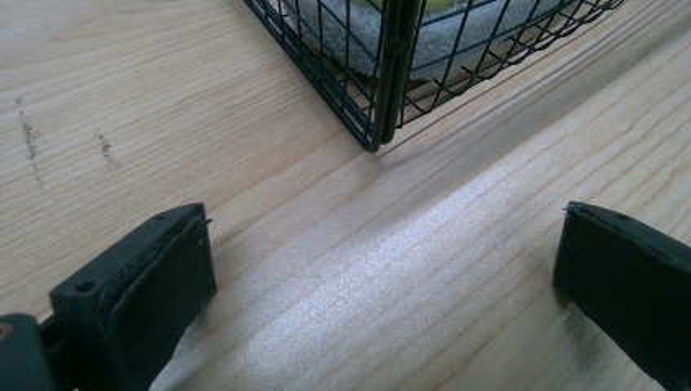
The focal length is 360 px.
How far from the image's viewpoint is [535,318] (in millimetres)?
92

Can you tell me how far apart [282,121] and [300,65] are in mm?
25

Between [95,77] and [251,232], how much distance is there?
0.090m

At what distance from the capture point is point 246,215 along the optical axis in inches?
4.15

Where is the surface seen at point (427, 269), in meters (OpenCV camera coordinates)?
(0.023, 0.020, 0.098)

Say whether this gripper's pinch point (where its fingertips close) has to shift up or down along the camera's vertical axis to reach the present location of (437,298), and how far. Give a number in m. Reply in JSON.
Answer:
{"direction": "down", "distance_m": 0.020}

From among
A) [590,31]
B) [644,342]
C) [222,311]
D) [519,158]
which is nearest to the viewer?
[644,342]

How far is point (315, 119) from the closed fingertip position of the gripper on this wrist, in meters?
0.040

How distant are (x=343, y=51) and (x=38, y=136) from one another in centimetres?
10.7

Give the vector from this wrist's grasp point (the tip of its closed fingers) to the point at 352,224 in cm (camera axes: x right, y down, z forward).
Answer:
(-0.8, 0.1, -0.9)

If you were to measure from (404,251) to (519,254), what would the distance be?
32mm

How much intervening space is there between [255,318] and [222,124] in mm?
66

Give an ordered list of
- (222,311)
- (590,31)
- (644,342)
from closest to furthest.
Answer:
(644,342) → (222,311) → (590,31)

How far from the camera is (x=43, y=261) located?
0.099 metres

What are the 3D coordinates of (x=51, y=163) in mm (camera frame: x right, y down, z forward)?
(-95, -10, 114)

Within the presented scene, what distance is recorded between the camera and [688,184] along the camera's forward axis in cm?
10.9

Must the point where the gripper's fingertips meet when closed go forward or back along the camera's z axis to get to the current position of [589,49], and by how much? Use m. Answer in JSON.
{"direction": "forward", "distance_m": 0.023}

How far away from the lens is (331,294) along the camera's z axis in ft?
0.312

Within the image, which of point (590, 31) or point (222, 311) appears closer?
point (222, 311)

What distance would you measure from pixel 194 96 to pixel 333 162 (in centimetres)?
5.7

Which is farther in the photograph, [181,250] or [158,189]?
[158,189]

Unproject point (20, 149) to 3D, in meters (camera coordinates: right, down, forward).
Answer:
(-0.108, -0.016, 0.116)

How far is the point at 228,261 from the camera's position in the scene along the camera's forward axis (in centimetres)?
9.9

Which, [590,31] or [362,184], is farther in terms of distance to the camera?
[590,31]

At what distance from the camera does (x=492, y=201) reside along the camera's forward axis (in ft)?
0.352

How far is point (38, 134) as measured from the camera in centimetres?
11.9

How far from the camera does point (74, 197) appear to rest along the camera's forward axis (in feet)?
0.354
